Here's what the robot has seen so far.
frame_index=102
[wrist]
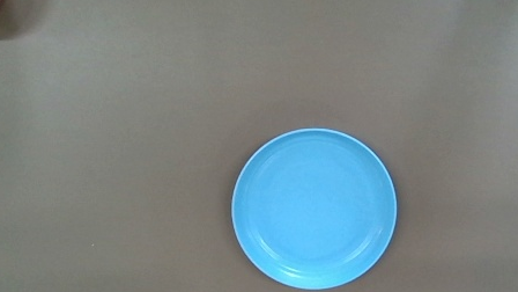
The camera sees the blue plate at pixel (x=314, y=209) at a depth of 555 mm.
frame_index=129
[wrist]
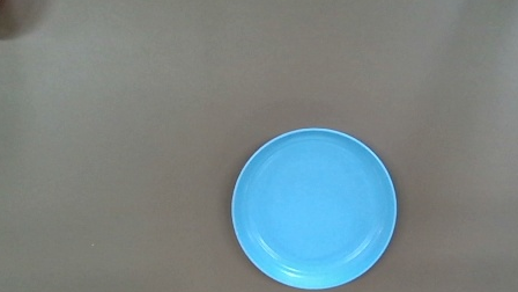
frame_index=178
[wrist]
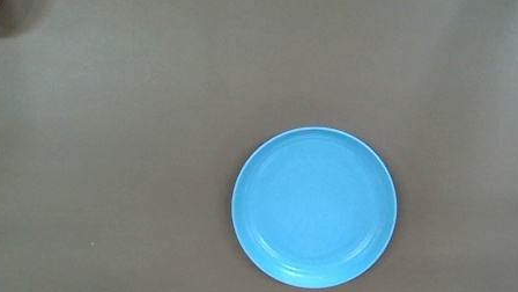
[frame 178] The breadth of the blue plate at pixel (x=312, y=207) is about 199 mm.
